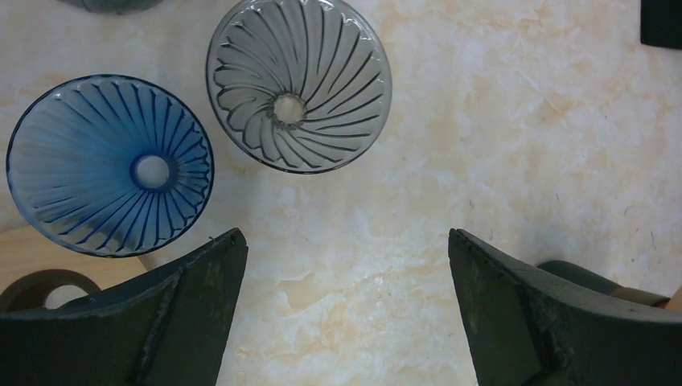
What's the distance between the gripper's fingertips and the blue dripper located at (108,166)? Use centimeters. Roughly is fine. Tell me briefly. Answer: Roughly 17 cm.
